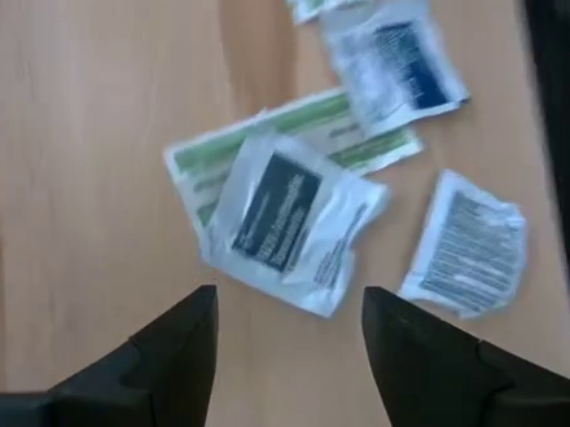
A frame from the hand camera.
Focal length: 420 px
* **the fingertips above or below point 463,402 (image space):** above
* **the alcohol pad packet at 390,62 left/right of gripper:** right
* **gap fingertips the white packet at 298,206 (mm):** 46
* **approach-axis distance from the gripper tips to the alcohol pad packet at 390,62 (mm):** 75
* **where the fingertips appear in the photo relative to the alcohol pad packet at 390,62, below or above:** below
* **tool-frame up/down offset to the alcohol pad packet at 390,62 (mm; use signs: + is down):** -63
